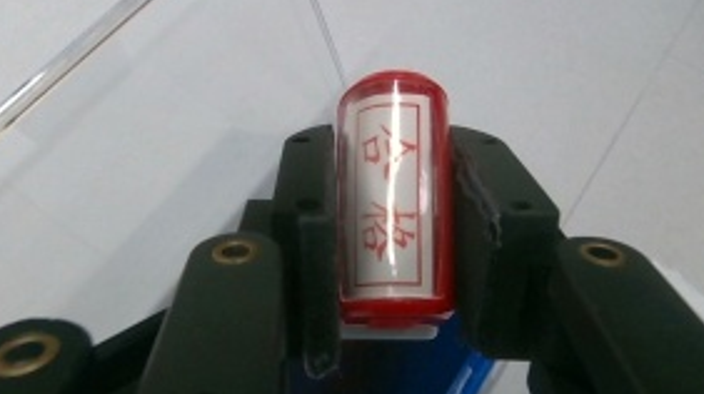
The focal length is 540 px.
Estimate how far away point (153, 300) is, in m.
0.184
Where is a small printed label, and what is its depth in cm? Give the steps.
Location: (385, 118)
Edge pixels: (386, 95), (391, 295)
Size in the image = √((391 - 386)² + (295 - 95)²) = 200 px
Actual size ≈ 3.6 cm
Depth = focal length × actual size / size in the image = 540 × 3.6 / 200 = 9.7 cm
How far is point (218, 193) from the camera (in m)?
0.200
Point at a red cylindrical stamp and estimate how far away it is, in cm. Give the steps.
Location: (393, 153)
Edge pixels: (391, 73), (397, 325)
Size in the image = √((397 - 391)² + (325 - 73)²) = 252 px
Actual size ≈ 4.6 cm
Depth = focal length × actual size / size in the image = 540 × 4.6 / 252 = 9.9 cm
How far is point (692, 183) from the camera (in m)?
0.210
